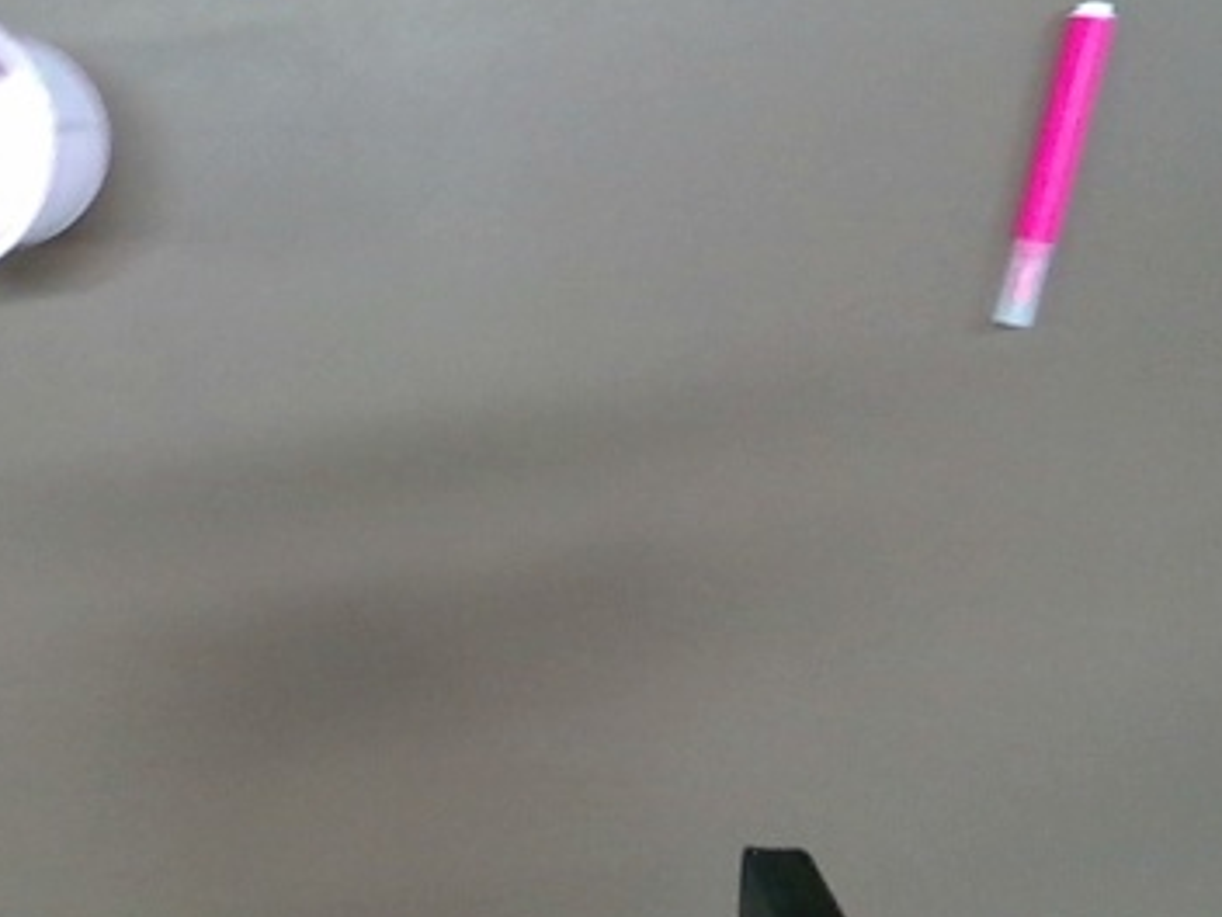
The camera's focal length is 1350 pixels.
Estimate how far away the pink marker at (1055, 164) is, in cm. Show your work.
True span ≈ 13.1 cm
Endpoints: (1016, 324), (1096, 1)
Span in the image = √((1096 - 1016)² + (324 - 1)²) = 333 px
Depth = focal length · true span / span in the image = 1350 · 13.1 / 333 = 53.1 cm
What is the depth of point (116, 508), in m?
0.56
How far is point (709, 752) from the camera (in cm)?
58.2
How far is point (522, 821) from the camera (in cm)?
58.6
